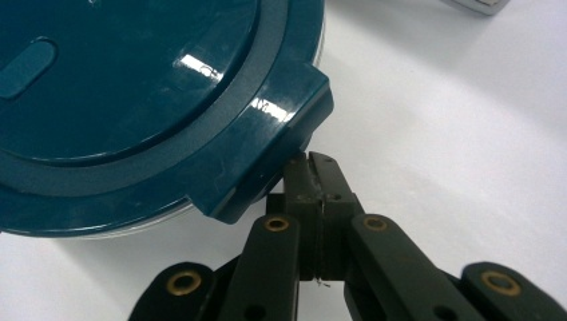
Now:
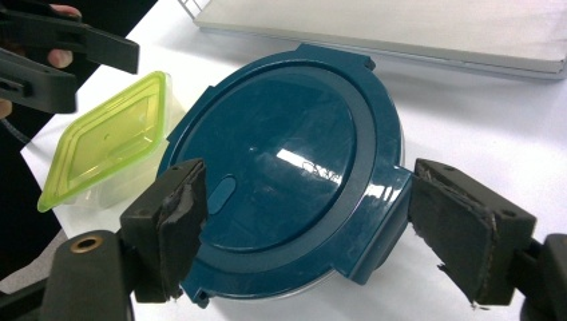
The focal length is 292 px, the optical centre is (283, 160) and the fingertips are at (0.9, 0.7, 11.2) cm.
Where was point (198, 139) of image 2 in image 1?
out of view
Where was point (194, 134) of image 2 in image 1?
out of view
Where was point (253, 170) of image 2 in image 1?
[88, 37]
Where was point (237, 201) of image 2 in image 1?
[52, 82]
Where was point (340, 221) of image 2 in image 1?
[213, 133]
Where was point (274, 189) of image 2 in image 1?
[119, 71]
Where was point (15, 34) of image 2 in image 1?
out of view
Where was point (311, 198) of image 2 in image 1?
[175, 93]
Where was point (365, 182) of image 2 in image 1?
[259, 82]
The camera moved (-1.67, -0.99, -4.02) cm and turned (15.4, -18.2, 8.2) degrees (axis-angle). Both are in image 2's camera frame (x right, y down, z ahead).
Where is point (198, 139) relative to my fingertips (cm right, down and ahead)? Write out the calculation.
In image 1: out of view, so can't triangulate
Depth by eye: about 18.4 cm
Right of the camera = (x - centre x) * depth / focal length = (198 - 283) * 18.4 / 292 = -5.4 cm
Down from the camera = (y - centre y) * depth / focal length = (139 - 160) * 18.4 / 292 = -1.3 cm
Offset = (right, down, depth) - fingertips = (-5.4, -1.3, 18.4) - (0.9, 0.7, 11.2) = (-6.3, -2.0, 7.2) cm
Would the fingertips close on that exact spot? no
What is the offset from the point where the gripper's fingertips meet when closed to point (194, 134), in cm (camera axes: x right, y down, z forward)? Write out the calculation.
In image 1: out of view, so can't triangulate
Depth by eye: about 18.7 cm
Right of the camera = (x - centre x) * depth / focal length = (194 - 283) * 18.7 / 292 = -5.7 cm
Down from the camera = (y - centre y) * depth / focal length = (134 - 160) * 18.7 / 292 = -1.7 cm
Offset = (right, down, depth) - fingertips = (-5.7, -1.7, 18.7) - (0.9, 0.7, 11.2) = (-6.6, -2.4, 7.5) cm
Would the fingertips close on that exact spot? no
